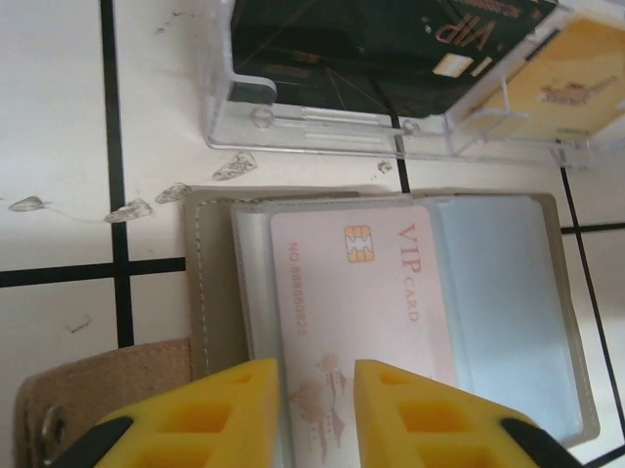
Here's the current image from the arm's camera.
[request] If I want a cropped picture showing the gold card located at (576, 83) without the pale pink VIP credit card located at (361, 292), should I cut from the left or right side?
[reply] Left
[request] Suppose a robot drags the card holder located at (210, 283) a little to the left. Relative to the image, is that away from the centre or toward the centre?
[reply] Away from the centre
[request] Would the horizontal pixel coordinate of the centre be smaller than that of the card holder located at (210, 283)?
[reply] No
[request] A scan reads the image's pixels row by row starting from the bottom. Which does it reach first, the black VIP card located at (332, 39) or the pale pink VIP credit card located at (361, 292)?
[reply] The pale pink VIP credit card
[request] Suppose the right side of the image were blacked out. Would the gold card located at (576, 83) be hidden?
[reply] Yes
